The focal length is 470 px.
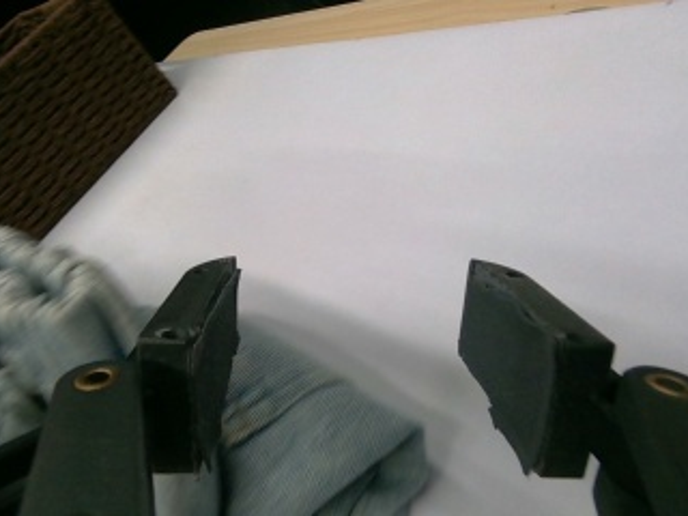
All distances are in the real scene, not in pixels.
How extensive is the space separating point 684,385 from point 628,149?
6.23 inches

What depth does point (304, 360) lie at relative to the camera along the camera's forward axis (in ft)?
0.535

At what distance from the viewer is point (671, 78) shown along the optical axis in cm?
21.1

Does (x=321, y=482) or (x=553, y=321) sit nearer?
(x=553, y=321)

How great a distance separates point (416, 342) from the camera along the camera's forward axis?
188mm

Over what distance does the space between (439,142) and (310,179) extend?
0.257 ft

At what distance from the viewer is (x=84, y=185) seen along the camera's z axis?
1.399 feet

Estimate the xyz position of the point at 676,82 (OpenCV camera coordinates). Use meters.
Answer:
(0.140, -0.074, 0.209)

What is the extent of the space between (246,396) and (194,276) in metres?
0.070

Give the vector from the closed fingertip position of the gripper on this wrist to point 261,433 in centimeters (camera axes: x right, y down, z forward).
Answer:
(-2.4, 4.6, 2.6)

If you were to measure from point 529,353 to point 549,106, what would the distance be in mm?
190

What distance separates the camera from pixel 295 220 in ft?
0.873

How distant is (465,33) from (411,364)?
0.227 m

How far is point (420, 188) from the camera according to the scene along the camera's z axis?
238 mm

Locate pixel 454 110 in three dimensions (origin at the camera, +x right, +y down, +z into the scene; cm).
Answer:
(6.0, -8.1, 26.3)

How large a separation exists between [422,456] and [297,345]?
0.081 meters

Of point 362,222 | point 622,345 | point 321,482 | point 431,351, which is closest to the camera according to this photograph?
point 321,482

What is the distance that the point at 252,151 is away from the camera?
0.335m

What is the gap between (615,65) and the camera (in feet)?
0.755

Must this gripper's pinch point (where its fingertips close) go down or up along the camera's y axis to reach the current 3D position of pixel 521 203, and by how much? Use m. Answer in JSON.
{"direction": "up", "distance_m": 0.030}

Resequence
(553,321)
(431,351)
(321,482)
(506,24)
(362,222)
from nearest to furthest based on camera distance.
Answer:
(553,321)
(321,482)
(431,351)
(362,222)
(506,24)

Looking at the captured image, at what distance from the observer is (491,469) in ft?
0.490

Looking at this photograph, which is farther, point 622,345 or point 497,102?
point 497,102

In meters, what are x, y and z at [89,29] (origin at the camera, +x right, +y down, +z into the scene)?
(-0.227, -0.205, 0.397)

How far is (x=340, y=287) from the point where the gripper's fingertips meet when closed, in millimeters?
110

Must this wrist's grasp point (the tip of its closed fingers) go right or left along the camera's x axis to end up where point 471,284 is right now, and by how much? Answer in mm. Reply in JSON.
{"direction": "right", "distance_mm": 27}
